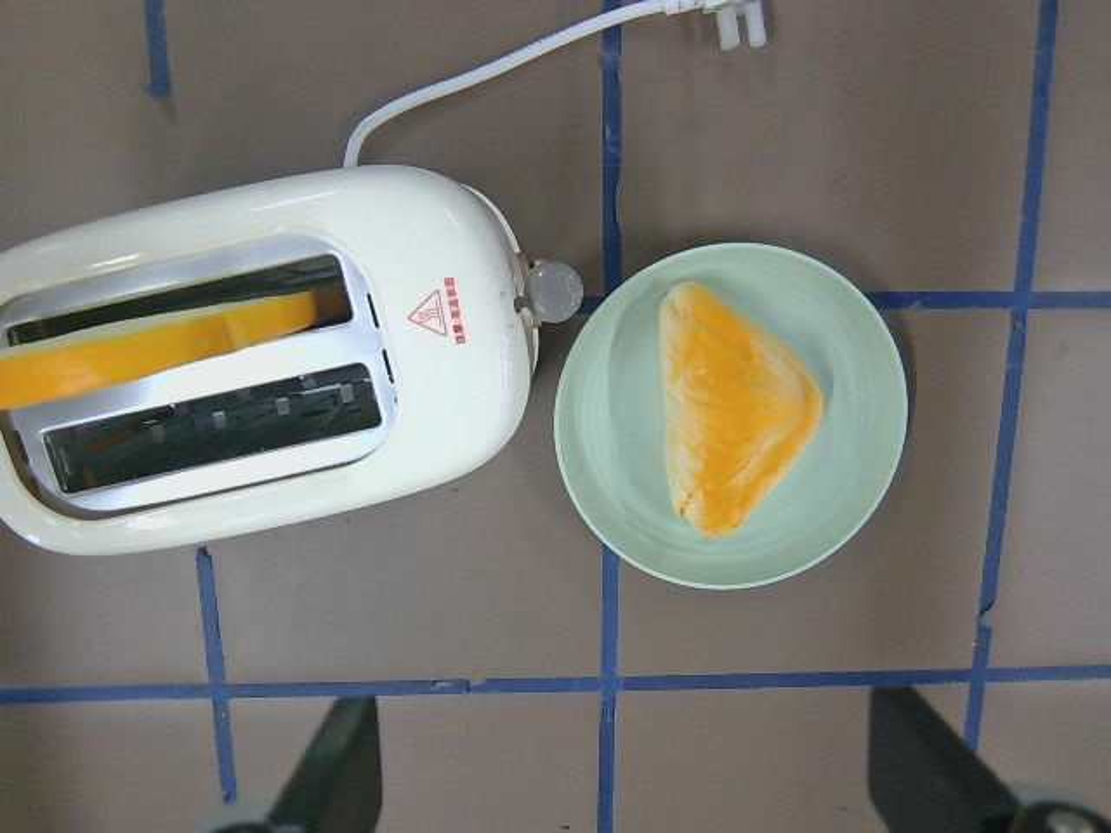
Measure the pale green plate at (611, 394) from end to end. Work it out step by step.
Actual size ≈ 19.7 cm
Opposite edges: (556, 415), (905, 415)
Apparent size = 905 − 556 = 349 px
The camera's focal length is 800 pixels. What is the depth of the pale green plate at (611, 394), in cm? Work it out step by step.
Depth = focal length × actual size ÷ apparent size = 800 × 19.7 ÷ 349 = 45.2 cm
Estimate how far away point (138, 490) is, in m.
0.313
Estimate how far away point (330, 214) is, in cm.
29.2
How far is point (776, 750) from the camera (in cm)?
51.9
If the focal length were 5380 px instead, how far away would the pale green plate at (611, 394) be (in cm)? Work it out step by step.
Depth = focal length × actual size ÷ apparent size = 5380 × 19.7 ÷ 349 = 303.7 cm
